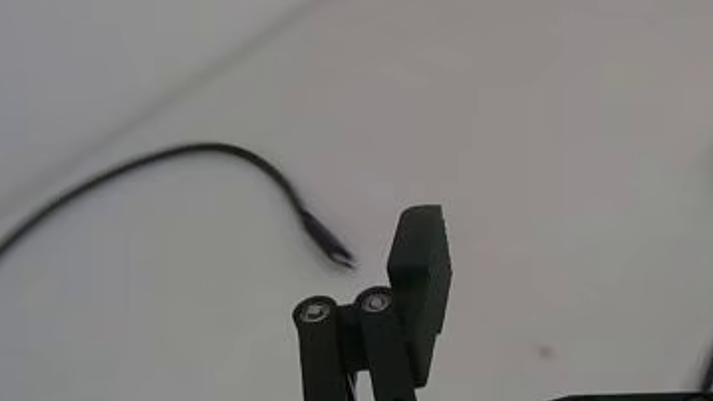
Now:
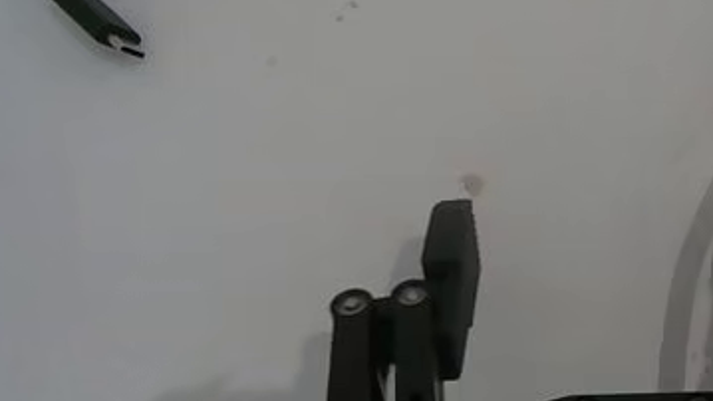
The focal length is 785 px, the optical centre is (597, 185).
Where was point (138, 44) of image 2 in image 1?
[350, 259]
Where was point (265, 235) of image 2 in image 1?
hidden
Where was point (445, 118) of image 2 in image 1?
[531, 313]
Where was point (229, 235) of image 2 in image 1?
hidden
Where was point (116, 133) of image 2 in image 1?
hidden
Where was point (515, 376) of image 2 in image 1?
out of view
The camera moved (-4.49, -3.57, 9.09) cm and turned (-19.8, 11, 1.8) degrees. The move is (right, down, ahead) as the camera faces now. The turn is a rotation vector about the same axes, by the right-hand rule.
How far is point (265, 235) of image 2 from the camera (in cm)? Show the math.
In image 1: hidden, so can't triangulate
Depth ≈ 19.4 cm
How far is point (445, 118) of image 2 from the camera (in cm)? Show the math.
In image 1: (531, 313)
Lens distortion: small
With the camera's turn undone = (531, 313) rotated by (19.8, -11, -1.8) degrees = (373, 42)
Disparity in y = 42 - 118 = -76 px
Pixels from centre = 42 - 185 = -143 px
Depth = (focal length × move down - pixels from centre × move ahead) / disparity = (785 × (-3.57) - (-143) × 9.09) / (-76) = (-2802.45 - (-1299.87)) / (-76) = -1502.58 / (-76) = 19.8 cm
